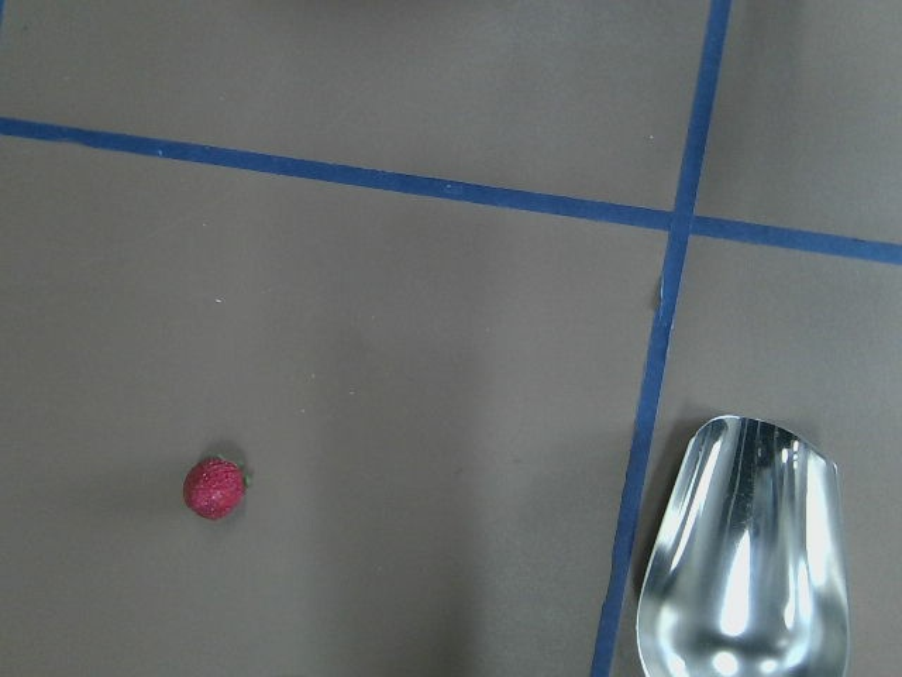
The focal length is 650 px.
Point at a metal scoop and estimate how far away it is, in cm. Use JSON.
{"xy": [743, 598], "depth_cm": 32.1}
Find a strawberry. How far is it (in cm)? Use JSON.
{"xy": [214, 487], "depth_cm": 34.4}
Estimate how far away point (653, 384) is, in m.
0.34
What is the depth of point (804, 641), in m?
0.32
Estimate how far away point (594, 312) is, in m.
0.34
